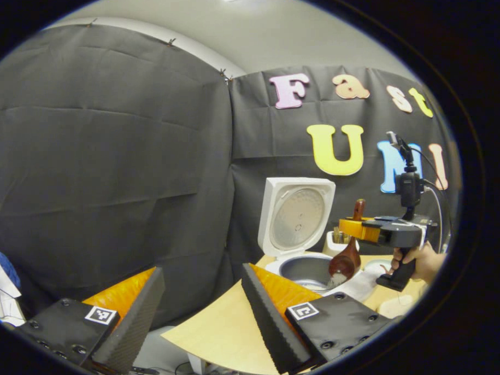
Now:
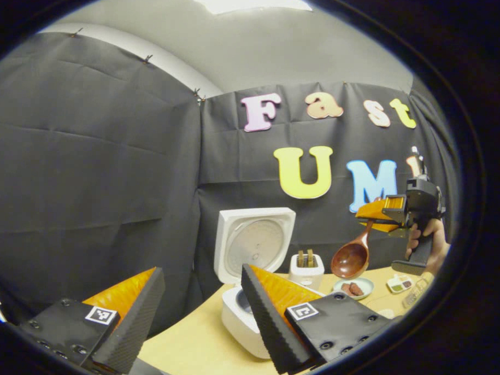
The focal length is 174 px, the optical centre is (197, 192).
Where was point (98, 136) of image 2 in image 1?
[132, 112]
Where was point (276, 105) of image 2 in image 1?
[305, 84]
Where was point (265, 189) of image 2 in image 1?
[300, 164]
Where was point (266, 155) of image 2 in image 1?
[300, 131]
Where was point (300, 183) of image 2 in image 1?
[333, 160]
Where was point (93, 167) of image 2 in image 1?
[129, 142]
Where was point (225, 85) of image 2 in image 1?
[250, 66]
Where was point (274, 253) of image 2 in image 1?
[314, 225]
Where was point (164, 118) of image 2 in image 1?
[195, 96]
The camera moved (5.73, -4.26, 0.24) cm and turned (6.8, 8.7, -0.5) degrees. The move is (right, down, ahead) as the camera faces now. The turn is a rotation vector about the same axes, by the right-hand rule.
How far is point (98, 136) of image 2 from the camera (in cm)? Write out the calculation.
Same point in image 1: (132, 112)
Lens distortion: too large to triangulate
Depth ≈ 65.5 cm
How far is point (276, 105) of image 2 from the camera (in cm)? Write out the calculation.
Same point in image 1: (305, 84)
Lens distortion: too large to triangulate
Depth ≈ 102.2 cm
